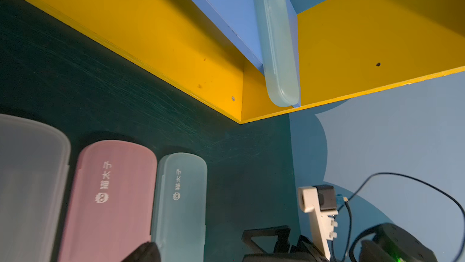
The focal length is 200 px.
planar TCP move to the outer frosted case seen at column 21, row 149	Left: 19.3 cm, then up: 0.2 cm
the counter pink case seen at column 107, row 226 depth value	20.2 cm
lateral gap from the jaws to the counter pink case seen at column 107, row 226	Left: 15.2 cm
axial distance tip to the outer frosted case seen at column 21, row 149	7.7 cm
